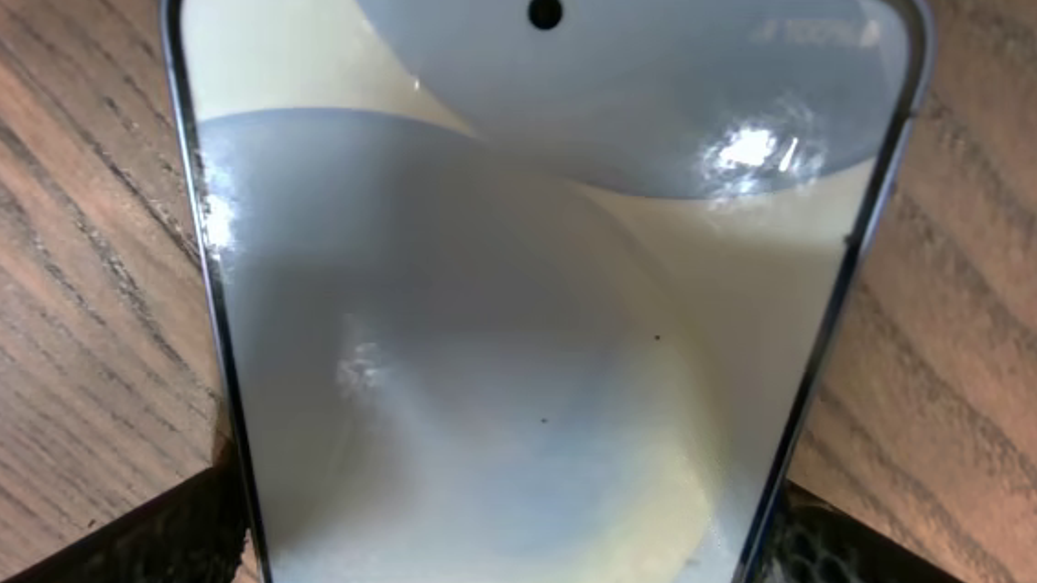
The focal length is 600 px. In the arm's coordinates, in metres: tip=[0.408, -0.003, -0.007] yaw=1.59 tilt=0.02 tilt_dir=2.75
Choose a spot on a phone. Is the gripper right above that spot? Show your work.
Phone: pixel (541, 162)
Where the gripper would land: (494, 503)
Offset right in the picture: about 0.005 m
Offset up in the picture: about 0.055 m
Picture right, in the arm's axes = (cos(yaw), sin(yaw)) = (cos(1.59), sin(1.59)) = (-0.019, 1.000)
Picture up, in the arm's axes = (-sin(yaw), cos(yaw)) = (-1.000, -0.019)
Move = offset right * picture right + offset up * picture up = 0.005 * (-0.019, 1.000) + 0.055 * (-1.000, -0.019) = (-0.055, 0.004) m
Goal = tip + move = (0.408, -0.003) + (-0.055, 0.004) = (0.353, 0.001) m
Length of the move = sqrt((-0.055)^2 + 0.004^2) = 0.055 m
Lined up (within 0.02 m)? 0.055 >= 0.02, so no
